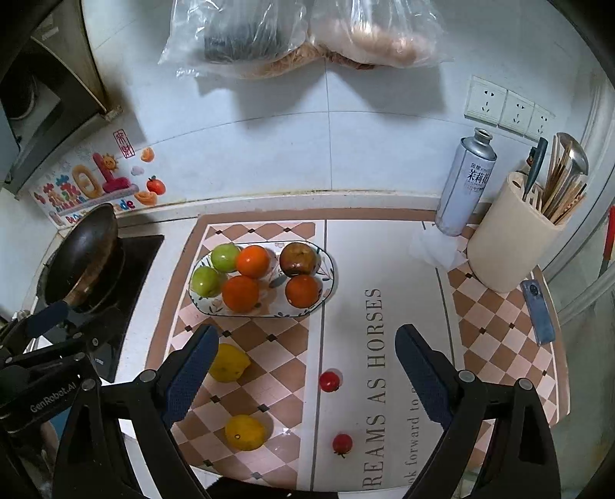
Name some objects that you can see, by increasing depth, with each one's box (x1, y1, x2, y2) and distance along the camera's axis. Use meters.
1. yellow lemon: [225, 415, 266, 451], 0.244 m
2. red cherry tomato: [332, 433, 353, 458], 0.250 m
3. yellow lemon: [209, 343, 251, 383], 0.307 m
4. red cherry tomato: [319, 371, 341, 392], 0.307 m
5. silver gas canister: [435, 128, 497, 236], 0.310 m
6. orange fruit: [285, 275, 319, 308], 0.359 m
7. orange fruit: [222, 276, 259, 313], 0.371 m
8. brown pomegranate: [279, 242, 317, 277], 0.391 m
9. green apple: [190, 266, 220, 297], 0.393 m
10. orange fruit: [236, 245, 270, 279], 0.399 m
11. white oval plate: [189, 241, 335, 317], 0.408 m
12. green apple: [211, 243, 241, 273], 0.418 m
13. red cherry tomato: [146, 176, 166, 195], 0.501 m

